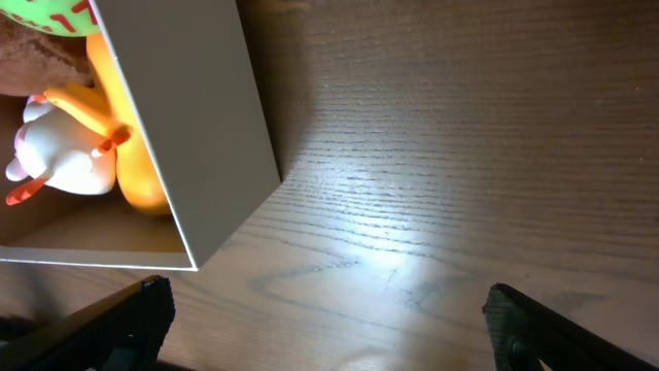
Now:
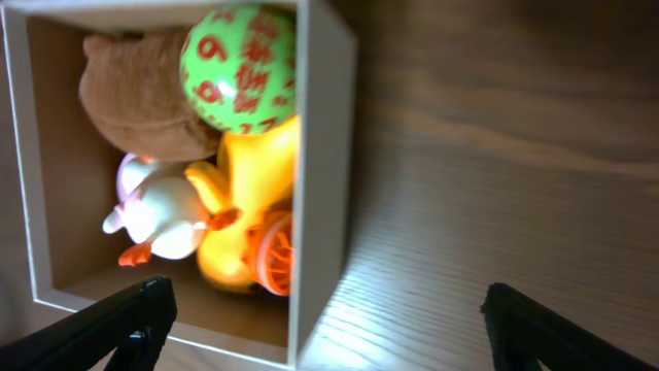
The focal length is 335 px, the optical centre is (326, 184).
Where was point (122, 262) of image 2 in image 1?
[8, 202]
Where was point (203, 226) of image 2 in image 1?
[98, 153]
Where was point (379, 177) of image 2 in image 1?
[285, 58]
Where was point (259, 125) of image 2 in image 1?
[75, 13]
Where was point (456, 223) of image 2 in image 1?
[378, 88]
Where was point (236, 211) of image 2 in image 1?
[125, 128]
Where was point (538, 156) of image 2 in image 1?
out of view
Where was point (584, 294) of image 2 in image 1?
[534, 134]
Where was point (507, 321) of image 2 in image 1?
on the gripper
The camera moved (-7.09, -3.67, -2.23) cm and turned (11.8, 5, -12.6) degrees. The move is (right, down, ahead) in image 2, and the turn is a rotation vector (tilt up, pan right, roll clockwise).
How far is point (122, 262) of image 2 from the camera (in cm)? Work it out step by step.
Same point in image 1: (8, 202)
Lens distortion: small
With the camera's turn undone = (8, 202) rotated by (-11.8, -5, 12.6) degrees = (-60, 195)
Parallax in x = -60 - 122 = -182 px
Pixels from centre = -60 - 326 = -386 px
Depth = (focal length * move right - pixels from centre * move ahead) / parallax = (335 * (-7.09) - (-386) * (-2.23)) / (-182) = (-2375.15 - 860.78) / (-182) = -3235.93 / (-182) = 17.8 cm
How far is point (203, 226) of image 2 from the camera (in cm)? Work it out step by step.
Same point in image 1: (98, 153)
Lens distortion: small
With the camera's turn undone = (98, 153) rotated by (-11.8, -5, 12.6) degrees = (62, 167)
Parallax in x = 62 - 203 = -141 px
Pixels from centre = 62 - 326 = -264 px
Depth = (focal length * move right - pixels from centre * move ahead) / parallax = (335 * (-7.09) - (-264) * (-2.23)) / (-141) = (-2375.15 - 588.72) / (-141) = -2963.87 / (-141) = 21.0 cm
